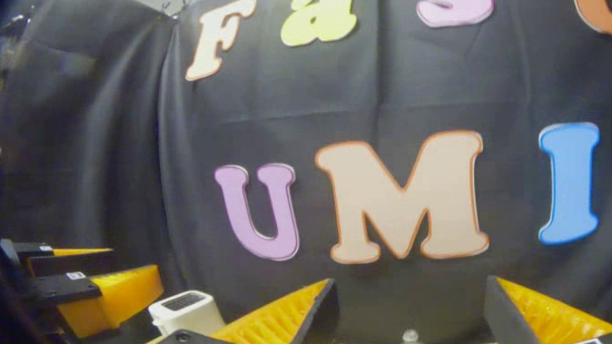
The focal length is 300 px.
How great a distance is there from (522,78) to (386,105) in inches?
14.17

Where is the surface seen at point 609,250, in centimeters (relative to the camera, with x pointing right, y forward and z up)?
(70.8, 39.7, -24.4)

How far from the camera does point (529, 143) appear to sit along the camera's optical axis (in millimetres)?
522

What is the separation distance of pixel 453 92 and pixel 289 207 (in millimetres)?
534

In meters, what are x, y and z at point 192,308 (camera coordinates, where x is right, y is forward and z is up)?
(-0.396, 0.784, -0.464)

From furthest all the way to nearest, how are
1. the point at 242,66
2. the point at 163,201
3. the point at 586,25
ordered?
1. the point at 163,201
2. the point at 242,66
3. the point at 586,25

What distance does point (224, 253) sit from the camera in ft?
2.98

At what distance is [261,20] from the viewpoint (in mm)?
947

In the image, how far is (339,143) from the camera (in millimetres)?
711

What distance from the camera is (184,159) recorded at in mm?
1056

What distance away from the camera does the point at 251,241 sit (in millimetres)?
838

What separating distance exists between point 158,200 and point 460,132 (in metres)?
1.12

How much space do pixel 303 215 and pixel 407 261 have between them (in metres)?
0.29

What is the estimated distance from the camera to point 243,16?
99.2cm

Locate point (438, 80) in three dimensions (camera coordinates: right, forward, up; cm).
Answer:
(31.1, 62.9, 25.9)

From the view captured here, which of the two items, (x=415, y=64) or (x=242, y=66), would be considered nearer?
(x=415, y=64)

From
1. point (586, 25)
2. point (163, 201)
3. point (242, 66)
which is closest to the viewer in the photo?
point (586, 25)

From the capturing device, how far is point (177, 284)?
102.6cm

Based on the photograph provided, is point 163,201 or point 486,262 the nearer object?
point 486,262

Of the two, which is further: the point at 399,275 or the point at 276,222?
the point at 276,222

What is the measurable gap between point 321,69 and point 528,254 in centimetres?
78.8

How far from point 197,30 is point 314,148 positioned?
2.982 ft

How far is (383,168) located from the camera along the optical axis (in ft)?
2.14
